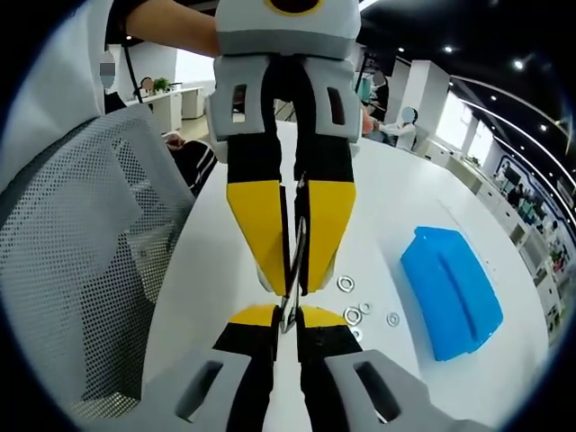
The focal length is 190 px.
The bench at pixel <396, 207> appears at a camera distance of 12.9 inches.
Checking the tweezers at pixel <298, 256> against point <389, 257>, the farther from the camera turns out to be point <389, 257>.
The segment joining the bench at pixel <396, 207> and the tweezers at pixel <298, 256> has a length of 12.8 inches.
